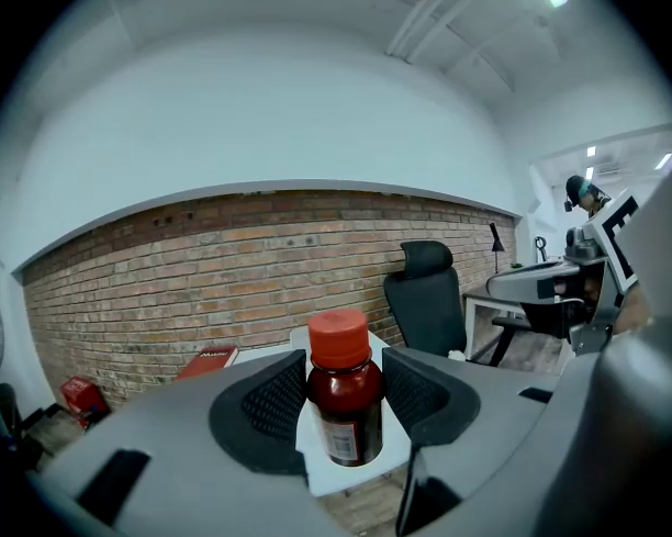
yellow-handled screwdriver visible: no
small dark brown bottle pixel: (x=345, y=407)
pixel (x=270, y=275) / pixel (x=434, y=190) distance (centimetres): 92.5
